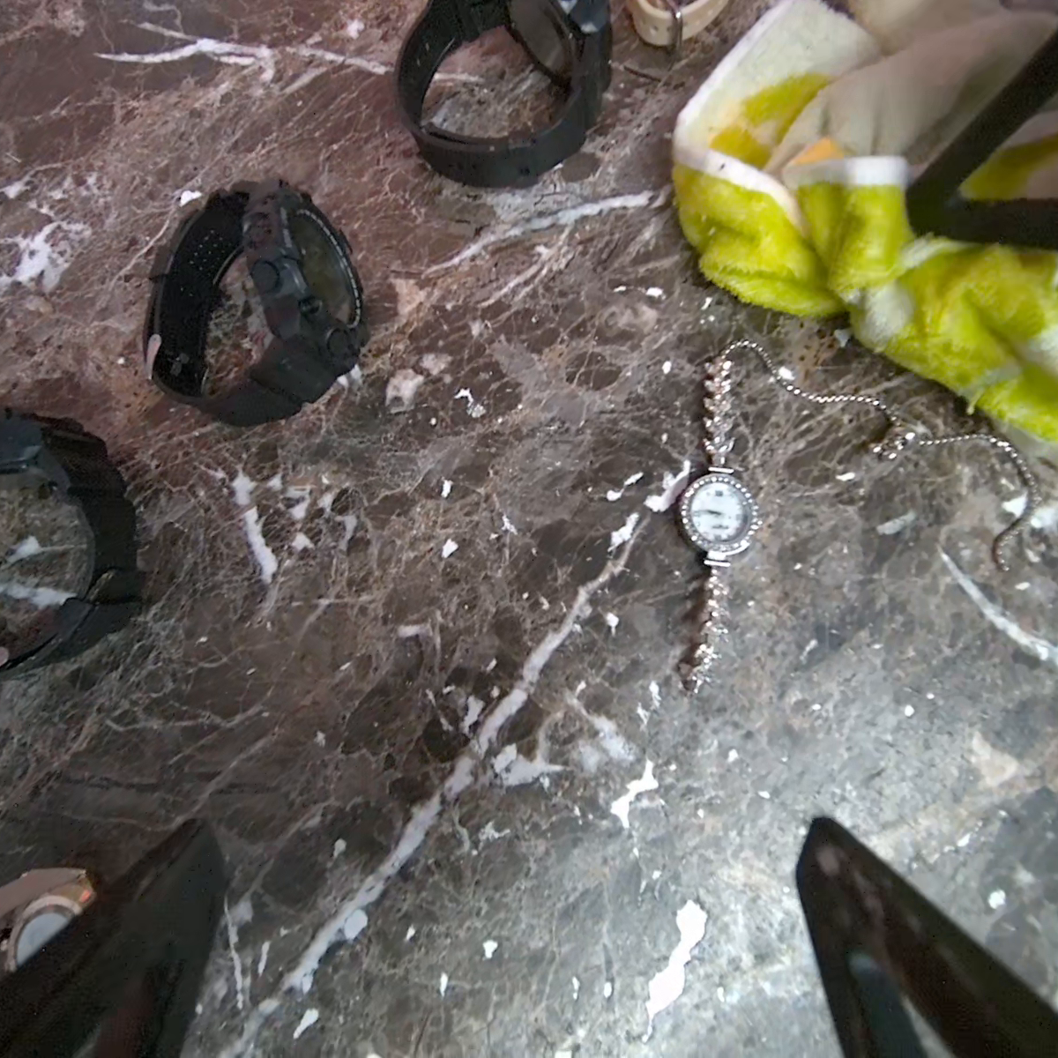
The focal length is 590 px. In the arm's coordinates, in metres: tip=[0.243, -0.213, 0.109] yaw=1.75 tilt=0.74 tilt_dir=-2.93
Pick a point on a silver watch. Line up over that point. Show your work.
Silver watch: at (719, 513)
Spot straight below the gripper: (515, 770)
Error right in the image ≈ 0.070 m
Error up in the image ≈ 0.076 m
Image right, in the arm's axes = (cos(yaw), sin(yaw)) = (cos(1.75), sin(1.75)) = (-0.178, 0.984)
Image up, in the arm's axes = (-sin(yaw), cos(yaw)) = (-0.984, -0.178)
Move = error right * image right + error up * image up = 0.070 * (-0.178, 0.984) + 0.076 * (-0.984, -0.178) = (-0.087, 0.055) m
Target = tip + move = (0.243, -0.213) + (-0.087, 0.055) = (0.156, -0.158) m
Length of the move = sqrt((-0.087)^2 + 0.055^2) = 0.103 m
Lined up before moving (within 0.02 m)? 0.103 >= 0.02, so no
